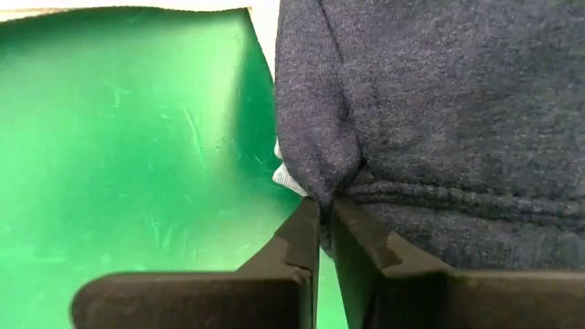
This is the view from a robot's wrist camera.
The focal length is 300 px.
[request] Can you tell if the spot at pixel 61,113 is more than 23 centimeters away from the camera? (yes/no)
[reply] No
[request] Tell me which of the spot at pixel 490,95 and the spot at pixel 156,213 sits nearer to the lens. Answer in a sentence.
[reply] The spot at pixel 490,95 is in front.
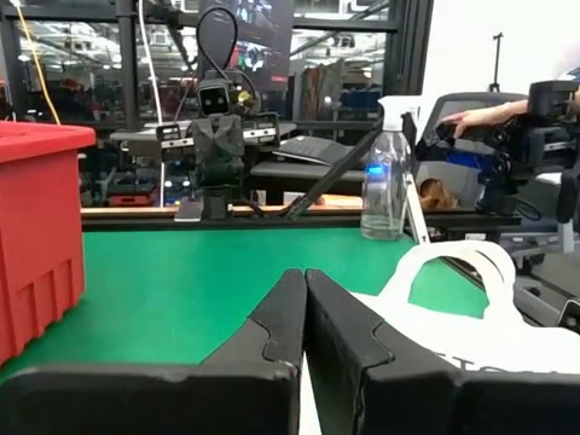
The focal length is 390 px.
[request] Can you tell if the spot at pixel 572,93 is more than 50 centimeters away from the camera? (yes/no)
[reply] Yes
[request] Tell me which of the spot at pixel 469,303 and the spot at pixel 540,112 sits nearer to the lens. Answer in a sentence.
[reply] The spot at pixel 469,303 is in front.
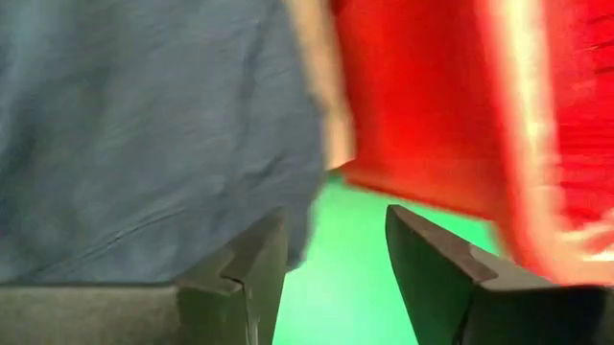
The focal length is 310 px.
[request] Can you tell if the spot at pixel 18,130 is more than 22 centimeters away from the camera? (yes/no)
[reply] No
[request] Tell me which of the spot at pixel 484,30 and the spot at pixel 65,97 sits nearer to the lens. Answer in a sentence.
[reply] The spot at pixel 484,30 is in front.
